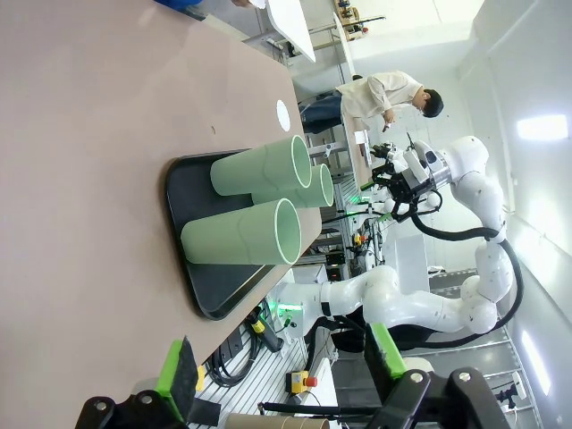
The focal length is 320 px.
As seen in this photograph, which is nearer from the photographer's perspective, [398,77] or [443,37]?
[398,77]

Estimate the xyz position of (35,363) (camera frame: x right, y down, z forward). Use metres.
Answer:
(-0.227, 0.131, 0.218)

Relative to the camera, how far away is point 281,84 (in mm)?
1001

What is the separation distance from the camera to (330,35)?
349.4cm

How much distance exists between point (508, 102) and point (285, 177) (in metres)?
3.97

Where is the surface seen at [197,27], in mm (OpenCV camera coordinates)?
(-163, -383, 545)

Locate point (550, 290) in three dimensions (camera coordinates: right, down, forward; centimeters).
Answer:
(285.5, 73.4, 252.9)

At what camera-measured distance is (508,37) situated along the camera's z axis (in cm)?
262.2

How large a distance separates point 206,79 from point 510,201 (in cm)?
416.4

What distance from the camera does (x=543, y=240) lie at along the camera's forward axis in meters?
2.67

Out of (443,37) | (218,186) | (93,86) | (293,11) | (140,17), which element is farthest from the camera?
(443,37)

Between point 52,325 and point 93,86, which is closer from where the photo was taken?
point 52,325

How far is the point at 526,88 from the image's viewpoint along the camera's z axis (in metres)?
2.55

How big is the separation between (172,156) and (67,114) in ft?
0.62

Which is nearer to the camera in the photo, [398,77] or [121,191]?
[121,191]

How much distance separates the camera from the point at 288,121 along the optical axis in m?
1.01

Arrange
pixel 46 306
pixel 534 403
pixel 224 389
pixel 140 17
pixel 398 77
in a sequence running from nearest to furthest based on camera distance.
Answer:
pixel 46 306, pixel 140 17, pixel 224 389, pixel 398 77, pixel 534 403

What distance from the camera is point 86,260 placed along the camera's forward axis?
0.986 ft

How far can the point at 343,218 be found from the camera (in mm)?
2119

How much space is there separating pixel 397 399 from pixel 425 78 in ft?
16.19

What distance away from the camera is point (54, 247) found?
0.26m

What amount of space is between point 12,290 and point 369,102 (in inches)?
93.58

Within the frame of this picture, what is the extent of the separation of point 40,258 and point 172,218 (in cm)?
20.8
